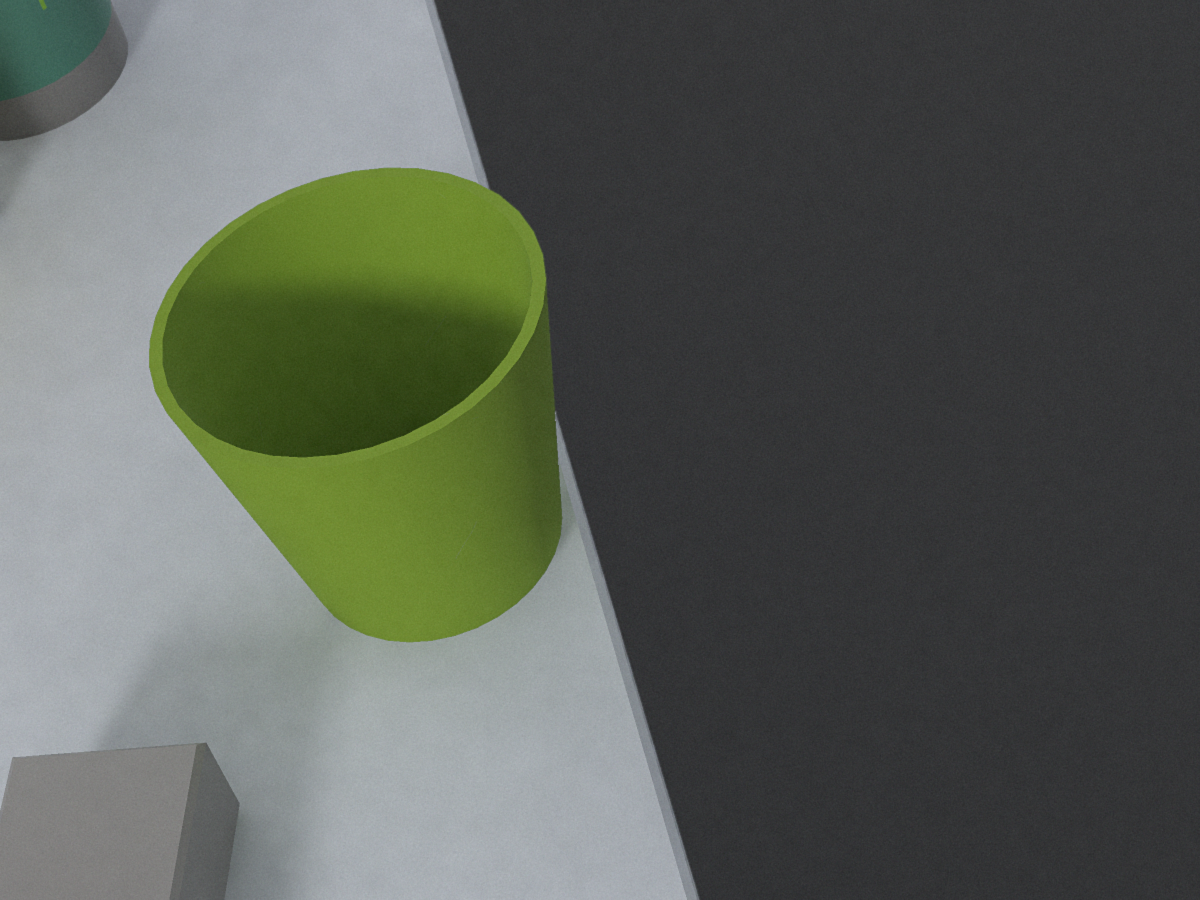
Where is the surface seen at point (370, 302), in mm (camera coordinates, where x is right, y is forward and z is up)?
(-54, 632, 35)

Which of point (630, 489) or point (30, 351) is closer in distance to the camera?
point (30, 351)

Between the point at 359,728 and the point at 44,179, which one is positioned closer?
the point at 359,728

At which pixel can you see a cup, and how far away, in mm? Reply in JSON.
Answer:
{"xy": [368, 363], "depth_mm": 642}

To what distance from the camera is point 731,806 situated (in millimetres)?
1389

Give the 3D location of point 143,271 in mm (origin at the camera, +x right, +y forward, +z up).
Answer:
(-123, 724, 48)

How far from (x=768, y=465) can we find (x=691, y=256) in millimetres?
182

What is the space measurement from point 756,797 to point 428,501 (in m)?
0.843

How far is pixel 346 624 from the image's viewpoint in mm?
628

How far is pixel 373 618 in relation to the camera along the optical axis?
0.614 m

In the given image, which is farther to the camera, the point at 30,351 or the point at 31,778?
the point at 30,351

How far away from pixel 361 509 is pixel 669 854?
3.87 inches

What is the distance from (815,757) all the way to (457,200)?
835mm

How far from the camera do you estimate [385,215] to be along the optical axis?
61.6 centimetres

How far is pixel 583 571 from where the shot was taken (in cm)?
62.6

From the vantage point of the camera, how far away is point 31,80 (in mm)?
758

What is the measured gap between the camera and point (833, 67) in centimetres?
174.4

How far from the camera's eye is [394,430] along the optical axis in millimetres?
655
